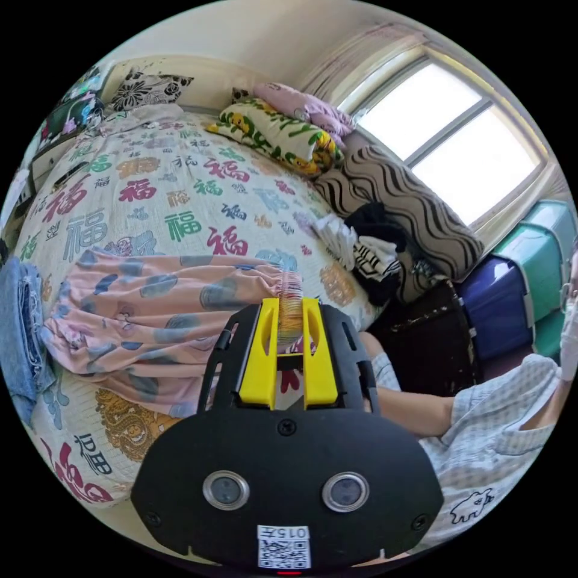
Find the depth of the surface at (439, 254).
70.0cm.

Find the depth of the surface at (201, 215).
42.2cm.

Find the depth of the surface at (404, 310).
87.0cm.

